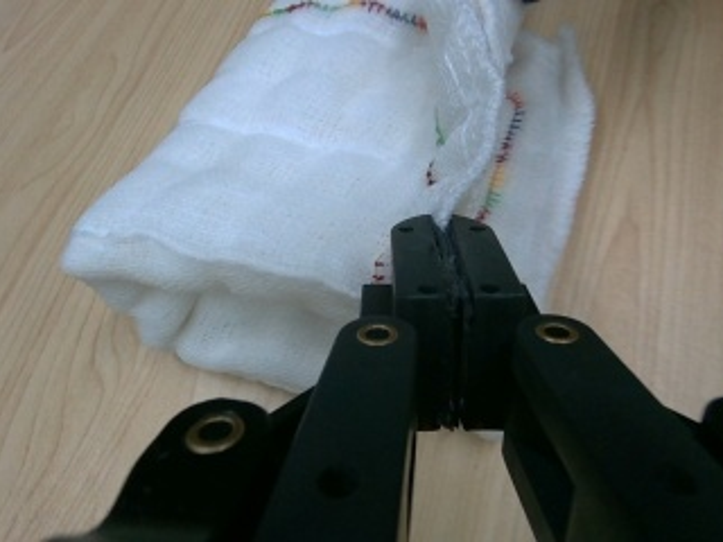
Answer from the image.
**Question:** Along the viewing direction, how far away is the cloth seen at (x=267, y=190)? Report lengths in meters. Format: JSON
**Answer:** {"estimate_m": 0.127}

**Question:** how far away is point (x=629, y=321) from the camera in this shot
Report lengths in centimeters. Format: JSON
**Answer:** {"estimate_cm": 14.2}

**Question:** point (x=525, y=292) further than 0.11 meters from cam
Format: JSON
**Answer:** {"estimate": false}

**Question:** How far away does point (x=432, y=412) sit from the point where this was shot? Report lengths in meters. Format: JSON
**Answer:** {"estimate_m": 0.085}

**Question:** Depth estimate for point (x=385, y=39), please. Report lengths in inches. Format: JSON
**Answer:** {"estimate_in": 6.2}

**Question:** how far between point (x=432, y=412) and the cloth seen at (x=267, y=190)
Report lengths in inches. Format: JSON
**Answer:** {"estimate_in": 2.8}

